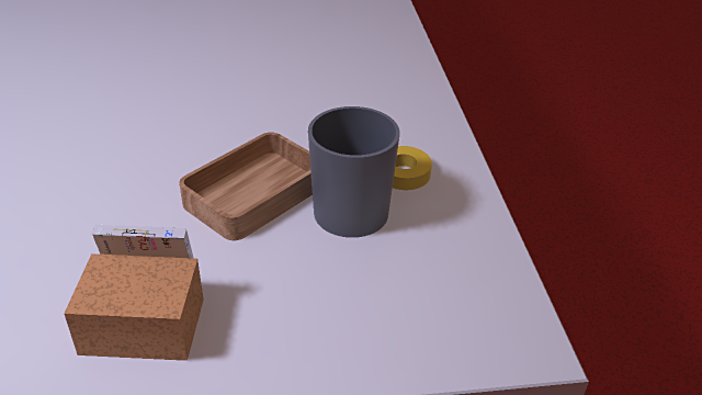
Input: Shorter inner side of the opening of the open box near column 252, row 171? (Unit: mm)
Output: 94 mm.
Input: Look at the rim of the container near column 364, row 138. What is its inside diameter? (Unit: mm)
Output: 93 mm.
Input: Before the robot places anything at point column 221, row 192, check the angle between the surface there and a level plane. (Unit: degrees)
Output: 0°.
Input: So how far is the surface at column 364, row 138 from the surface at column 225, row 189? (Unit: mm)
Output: 184 mm.
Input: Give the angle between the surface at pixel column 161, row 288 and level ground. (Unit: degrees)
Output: 0°.
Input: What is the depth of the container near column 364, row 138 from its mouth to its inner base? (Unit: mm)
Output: 115 mm.
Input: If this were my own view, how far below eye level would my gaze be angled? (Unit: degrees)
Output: 39°.
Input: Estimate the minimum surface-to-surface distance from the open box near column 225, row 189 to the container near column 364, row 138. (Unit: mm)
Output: 11 mm.
